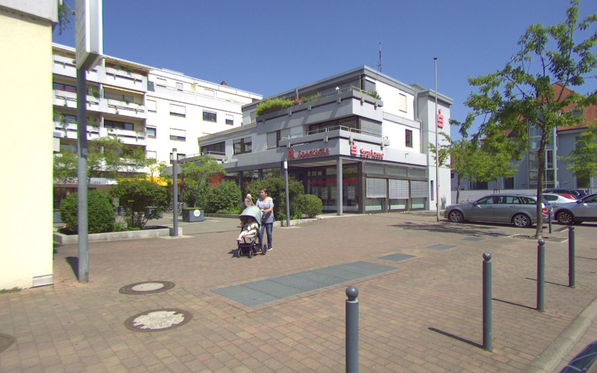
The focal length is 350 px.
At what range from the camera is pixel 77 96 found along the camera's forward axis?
18.2 ft

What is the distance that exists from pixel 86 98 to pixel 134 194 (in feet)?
24.0

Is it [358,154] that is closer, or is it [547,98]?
[547,98]

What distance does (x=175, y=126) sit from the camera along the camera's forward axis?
40.0 metres

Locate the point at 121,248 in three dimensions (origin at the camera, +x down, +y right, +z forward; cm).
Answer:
(160, -472, 928)

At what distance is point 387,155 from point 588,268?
56.6 feet

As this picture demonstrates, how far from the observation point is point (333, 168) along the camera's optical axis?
967 inches

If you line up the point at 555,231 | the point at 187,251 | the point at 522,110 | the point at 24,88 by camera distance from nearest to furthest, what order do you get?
1. the point at 24,88
2. the point at 187,251
3. the point at 522,110
4. the point at 555,231

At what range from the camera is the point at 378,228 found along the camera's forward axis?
45.8 ft

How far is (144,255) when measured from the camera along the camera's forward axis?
7952mm

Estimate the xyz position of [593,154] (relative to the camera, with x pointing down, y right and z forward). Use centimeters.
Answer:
(-224, 2184, 2612)

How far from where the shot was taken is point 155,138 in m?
38.3

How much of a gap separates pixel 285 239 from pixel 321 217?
26.3ft

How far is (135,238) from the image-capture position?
11.7 meters

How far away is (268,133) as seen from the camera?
92.9 feet

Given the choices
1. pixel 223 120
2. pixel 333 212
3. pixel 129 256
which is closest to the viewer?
pixel 129 256

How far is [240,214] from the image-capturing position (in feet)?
26.0

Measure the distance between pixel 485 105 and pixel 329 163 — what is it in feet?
40.2

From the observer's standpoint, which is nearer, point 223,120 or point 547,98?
point 547,98

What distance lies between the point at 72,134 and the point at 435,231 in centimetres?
3189

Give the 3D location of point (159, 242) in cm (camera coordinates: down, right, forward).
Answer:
(163, -420, 1055)

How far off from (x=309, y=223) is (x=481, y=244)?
27.7 ft

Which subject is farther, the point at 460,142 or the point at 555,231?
the point at 460,142
